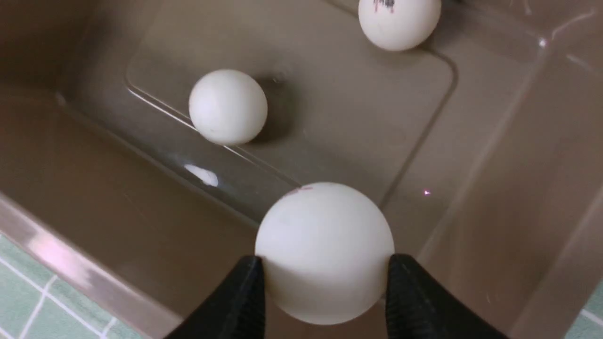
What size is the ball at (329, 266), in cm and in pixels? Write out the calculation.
True size ~ 3.8 cm
Edge pixels: (306, 185), (346, 321)
Apparent size = sqrt((346 - 306)**2 + (321 - 185)**2) = 142 px
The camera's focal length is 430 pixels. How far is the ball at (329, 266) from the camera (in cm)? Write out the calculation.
Distance from the camera = focal length * true size / apparent size = 430 * 3.8 / 142 = 11.5 cm
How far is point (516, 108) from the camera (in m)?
0.228
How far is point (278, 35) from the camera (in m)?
0.256
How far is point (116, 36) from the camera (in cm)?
26.9
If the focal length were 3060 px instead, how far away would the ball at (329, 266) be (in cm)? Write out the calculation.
Distance from the camera = focal length * true size / apparent size = 3060 * 3.8 / 142 = 81.9 cm
